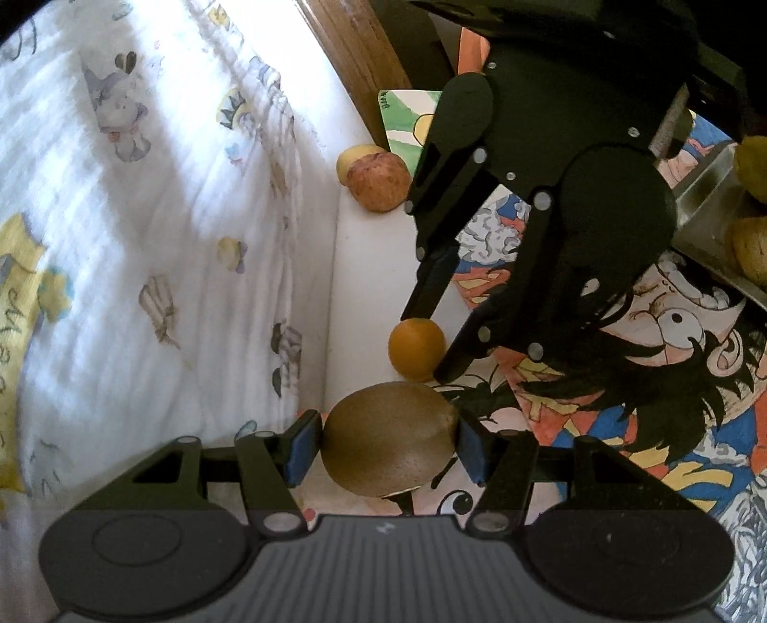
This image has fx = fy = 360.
camera range to the white printed cloth - 9.5 centimeters
Euclidean distance the brown kiwi at (389, 446) to the reddish apple at (379, 182) - 27.7 centimeters
the orange compared to the wooden post, nearer - The orange
gripper opening for the brown kiwi - 5.1 centimeters
